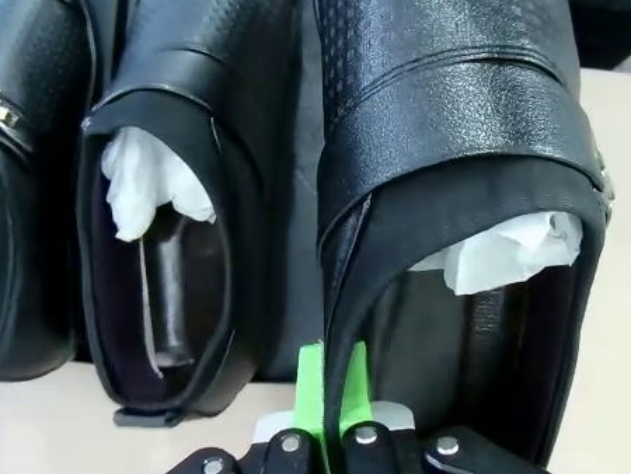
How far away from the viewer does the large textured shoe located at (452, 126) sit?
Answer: About 3.8 in from the camera.
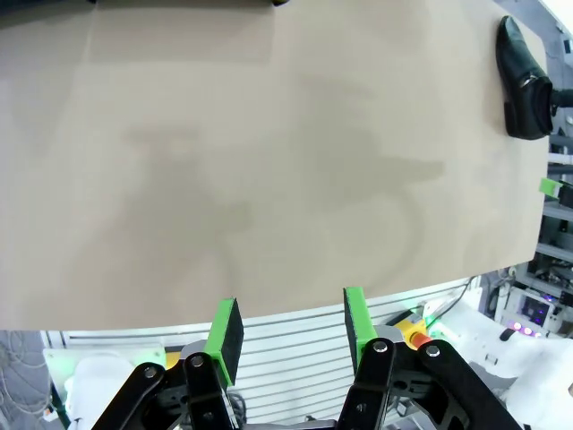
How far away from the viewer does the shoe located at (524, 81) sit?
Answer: About 18.6 in from the camera.
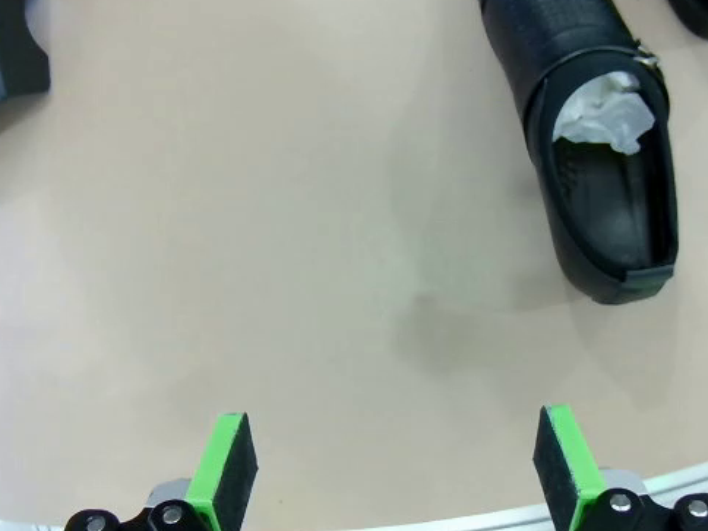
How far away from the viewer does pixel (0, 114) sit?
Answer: About 16.7 in from the camera.
